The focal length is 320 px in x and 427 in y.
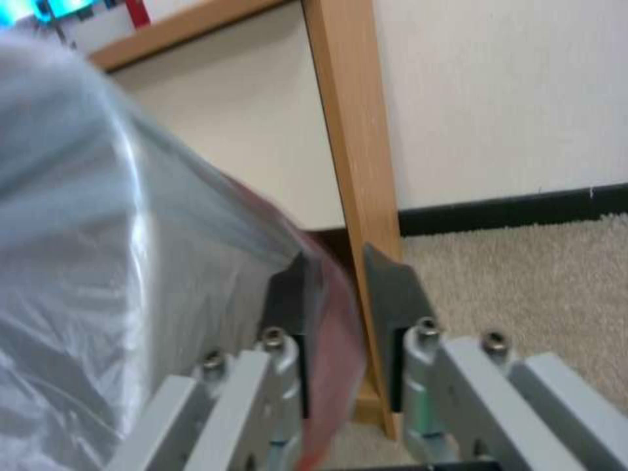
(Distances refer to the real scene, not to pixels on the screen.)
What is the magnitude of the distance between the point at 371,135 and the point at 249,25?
0.636 ft

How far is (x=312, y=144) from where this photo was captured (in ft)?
0.842

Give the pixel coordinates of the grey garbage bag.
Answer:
[118, 248]

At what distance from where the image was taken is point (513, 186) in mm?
581

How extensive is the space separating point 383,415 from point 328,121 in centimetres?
31.6

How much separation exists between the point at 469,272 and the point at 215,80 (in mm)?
502

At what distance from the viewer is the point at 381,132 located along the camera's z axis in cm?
47.3

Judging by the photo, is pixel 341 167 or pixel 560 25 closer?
pixel 341 167

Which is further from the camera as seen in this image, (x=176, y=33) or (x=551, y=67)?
(x=551, y=67)

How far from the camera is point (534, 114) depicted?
0.518m

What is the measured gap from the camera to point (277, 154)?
0.882 ft

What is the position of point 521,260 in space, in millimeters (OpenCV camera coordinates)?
(365, 33, 557)

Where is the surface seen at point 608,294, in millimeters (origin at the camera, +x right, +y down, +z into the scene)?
(444, 67, 475)

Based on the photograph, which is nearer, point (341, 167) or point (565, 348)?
point (341, 167)

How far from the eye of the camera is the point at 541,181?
0.565m

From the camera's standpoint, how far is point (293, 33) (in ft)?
0.714

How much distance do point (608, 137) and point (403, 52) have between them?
1.141 ft

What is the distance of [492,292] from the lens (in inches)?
21.03
